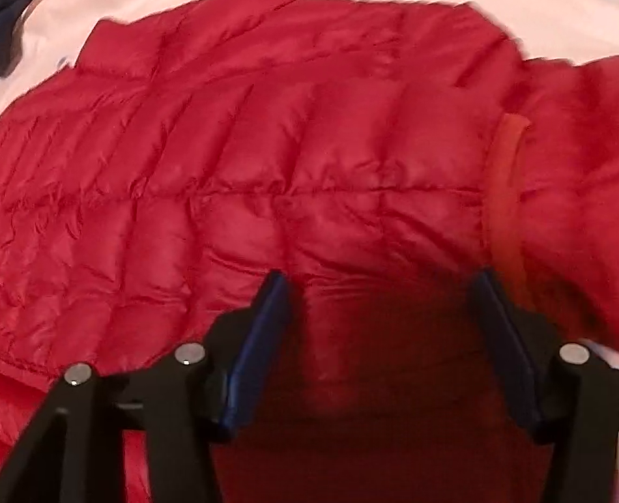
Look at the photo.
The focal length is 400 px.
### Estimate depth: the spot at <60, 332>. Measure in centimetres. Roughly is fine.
14 cm.

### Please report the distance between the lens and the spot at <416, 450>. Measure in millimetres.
101 mm.

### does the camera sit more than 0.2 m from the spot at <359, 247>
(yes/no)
No.

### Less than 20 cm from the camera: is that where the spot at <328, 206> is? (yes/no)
Yes.

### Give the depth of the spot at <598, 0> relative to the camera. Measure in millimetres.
193 mm.

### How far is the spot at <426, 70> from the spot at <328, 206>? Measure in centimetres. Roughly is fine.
8 cm.

